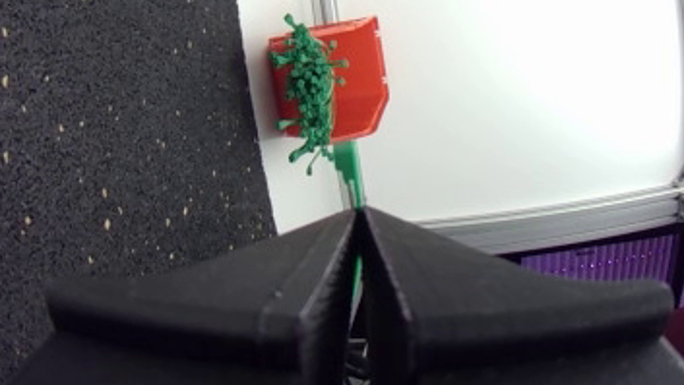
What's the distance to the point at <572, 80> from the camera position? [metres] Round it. 0.74m
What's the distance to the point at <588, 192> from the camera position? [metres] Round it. 0.81m
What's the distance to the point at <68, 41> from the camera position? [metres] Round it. 0.21m
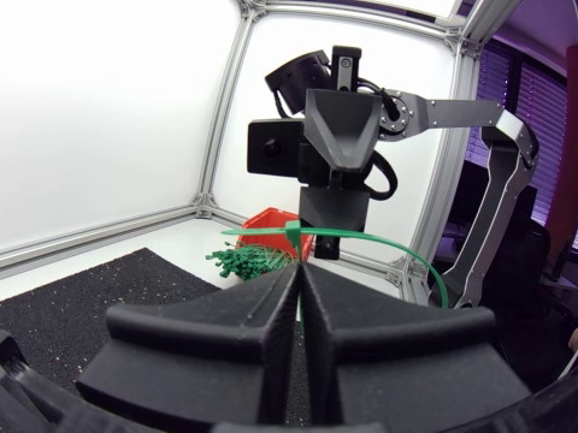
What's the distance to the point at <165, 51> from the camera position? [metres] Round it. 0.55m
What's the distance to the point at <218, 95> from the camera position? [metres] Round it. 0.83m
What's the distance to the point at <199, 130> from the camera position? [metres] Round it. 0.82m
